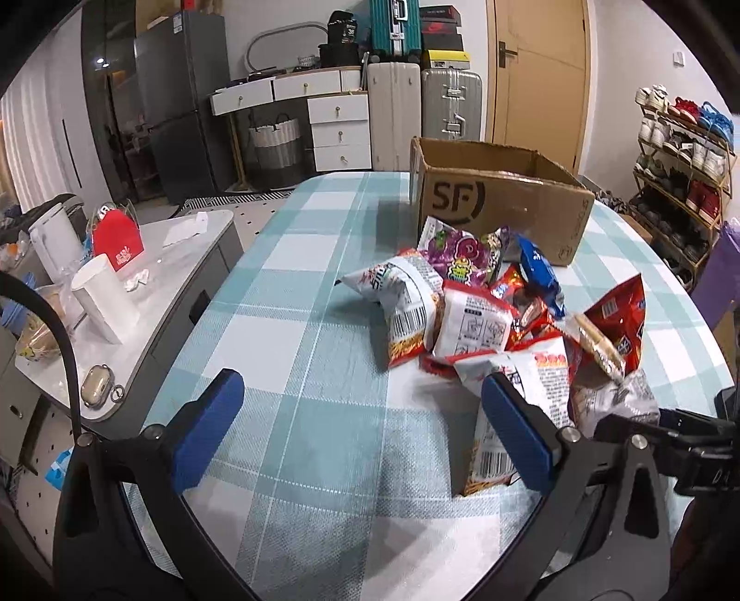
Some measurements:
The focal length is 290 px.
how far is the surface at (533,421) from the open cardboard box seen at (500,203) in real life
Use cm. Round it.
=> 29 centimetres
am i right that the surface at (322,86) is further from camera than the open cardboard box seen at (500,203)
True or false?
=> True
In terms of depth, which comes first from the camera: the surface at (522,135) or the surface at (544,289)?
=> The surface at (544,289)
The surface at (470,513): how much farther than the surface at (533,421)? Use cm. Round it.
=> 7 centimetres
